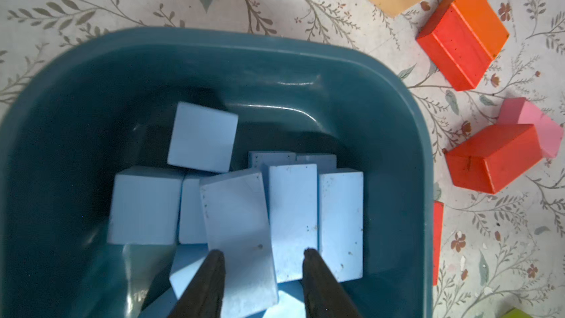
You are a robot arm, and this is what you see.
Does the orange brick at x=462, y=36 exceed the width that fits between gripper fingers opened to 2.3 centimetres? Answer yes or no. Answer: yes
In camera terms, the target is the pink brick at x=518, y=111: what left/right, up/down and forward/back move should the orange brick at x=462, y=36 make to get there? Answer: right by 6.3 centimetres; down by 5.0 centimetres; forward by 1.9 centimetres
